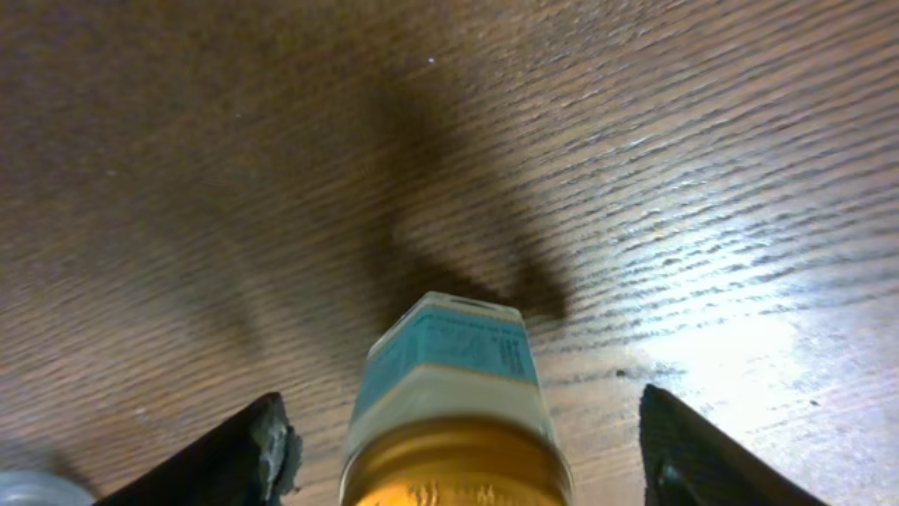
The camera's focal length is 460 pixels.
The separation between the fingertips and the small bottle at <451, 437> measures 2.3 cm.
